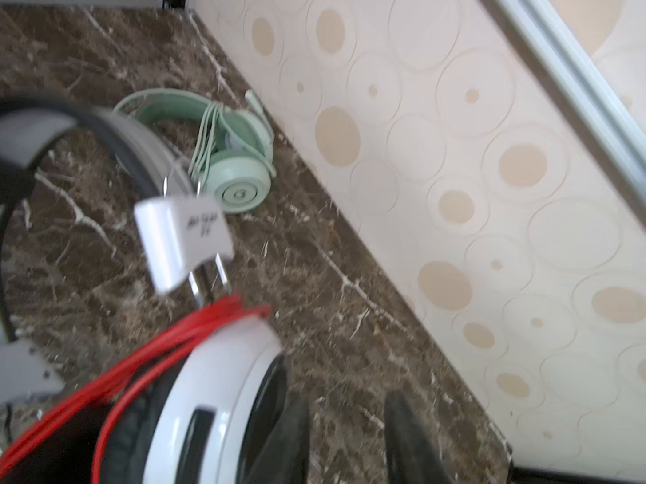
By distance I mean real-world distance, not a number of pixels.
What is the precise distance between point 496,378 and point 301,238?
462mm

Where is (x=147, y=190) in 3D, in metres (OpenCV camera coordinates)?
(-0.072, -0.020, 0.131)

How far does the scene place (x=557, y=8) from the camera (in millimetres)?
296

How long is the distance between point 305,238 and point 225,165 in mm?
191

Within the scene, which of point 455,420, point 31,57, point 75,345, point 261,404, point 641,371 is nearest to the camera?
point 261,404

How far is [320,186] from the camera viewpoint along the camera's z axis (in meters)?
0.62

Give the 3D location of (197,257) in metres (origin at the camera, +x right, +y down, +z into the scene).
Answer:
(-0.054, 0.006, 0.136)

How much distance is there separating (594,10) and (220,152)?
45.9cm

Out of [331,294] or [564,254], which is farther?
[331,294]

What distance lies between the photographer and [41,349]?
0.34 m

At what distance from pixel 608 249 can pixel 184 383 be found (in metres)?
0.49

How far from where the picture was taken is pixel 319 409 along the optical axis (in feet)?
1.48

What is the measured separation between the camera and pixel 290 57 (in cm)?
55.2

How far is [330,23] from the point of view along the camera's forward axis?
47.4 cm

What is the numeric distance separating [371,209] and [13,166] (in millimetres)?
493

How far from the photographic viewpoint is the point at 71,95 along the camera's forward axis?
17.88 inches

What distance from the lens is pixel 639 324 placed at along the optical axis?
1.218 feet

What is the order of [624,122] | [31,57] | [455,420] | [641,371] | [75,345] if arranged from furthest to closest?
1. [455,420]
2. [31,57]
3. [641,371]
4. [75,345]
5. [624,122]

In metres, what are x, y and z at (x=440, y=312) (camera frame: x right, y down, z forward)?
(0.240, 0.133, 0.589)

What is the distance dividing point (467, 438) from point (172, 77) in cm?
83.3

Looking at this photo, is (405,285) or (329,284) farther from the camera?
(405,285)

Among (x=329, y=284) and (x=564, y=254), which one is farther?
(x=329, y=284)

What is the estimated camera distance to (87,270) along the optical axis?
1.261ft
